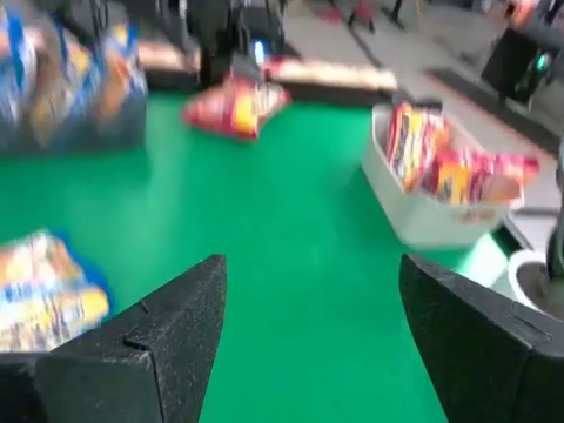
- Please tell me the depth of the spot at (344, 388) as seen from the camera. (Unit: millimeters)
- Roughly 320 millimeters
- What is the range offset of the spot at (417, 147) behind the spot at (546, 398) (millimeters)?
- Roughly 445 millimeters
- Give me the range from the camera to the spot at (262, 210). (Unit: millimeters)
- Roughly 460 millimeters
